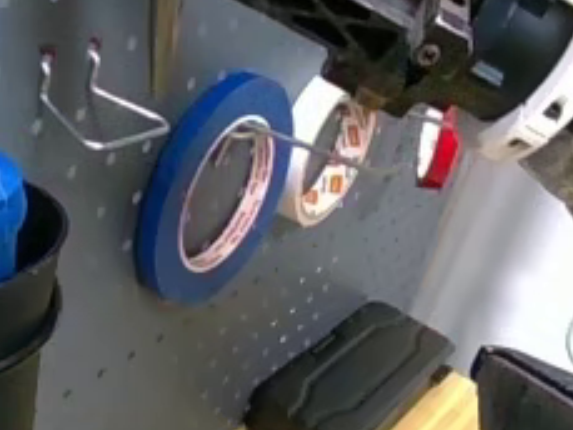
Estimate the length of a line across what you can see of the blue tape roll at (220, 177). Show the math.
Actual size ≈ 11.4 cm
Opposite edges: (167, 302), (264, 77)
Apparent size = √((264 − 167)² + (302 − 77)²) = 245 px
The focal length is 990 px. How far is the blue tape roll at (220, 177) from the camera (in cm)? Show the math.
Depth = focal length × actual size ÷ apparent size = 990 × 11.4 ÷ 245 = 46.1 cm
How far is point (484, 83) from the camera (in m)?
0.288
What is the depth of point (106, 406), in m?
0.480
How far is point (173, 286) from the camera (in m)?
0.463
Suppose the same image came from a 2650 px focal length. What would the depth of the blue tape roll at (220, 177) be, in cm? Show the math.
Depth = focal length × actual size ÷ apparent size = 2650 × 11.4 ÷ 245 = 123.3 cm
